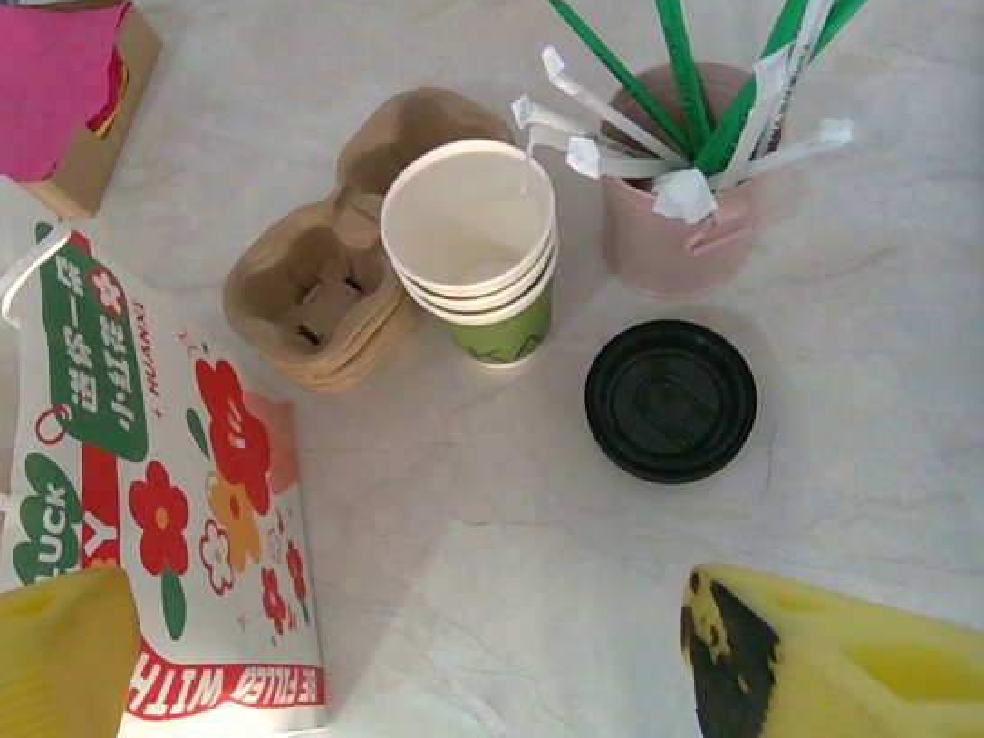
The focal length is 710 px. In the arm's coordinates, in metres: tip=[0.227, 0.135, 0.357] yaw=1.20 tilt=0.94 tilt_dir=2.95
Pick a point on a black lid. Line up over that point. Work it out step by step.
Black lid: pixel (671, 394)
Spot straight below the gripper: (557, 667)
Error right in the image ≈ 0.080 m
Error up in the image ≈ 0.142 m
Image right, in the arm's axes = (cos(yaw), sin(yaw)) = (cos(1.20), sin(1.20)) = (0.362, 0.932)
Image up, in the arm's axes = (-sin(yaw), cos(yaw)) = (-0.932, 0.362)
Move = error right × image right + error up × image up = 0.080 × (0.362, 0.932) + 0.142 × (-0.932, 0.362) = (-0.103, 0.126) m
Target = tip + move = (0.227, 0.135) + (-0.103, 0.126) = (0.124, 0.261) m
Distance to move = √((-0.103)² + 0.126²) = 0.163 m
Lined up before moving (within 0.02 m)? 0.163 ≥ 0.02, so no
